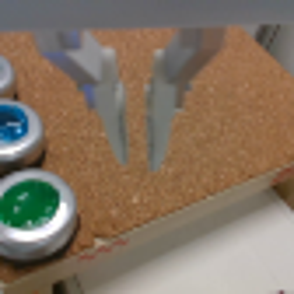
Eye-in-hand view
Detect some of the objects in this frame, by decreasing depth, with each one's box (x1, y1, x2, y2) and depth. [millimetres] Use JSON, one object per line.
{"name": "blue push button", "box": [0, 105, 28, 144], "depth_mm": 312}
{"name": "green push button", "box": [0, 178, 60, 231], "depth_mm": 267}

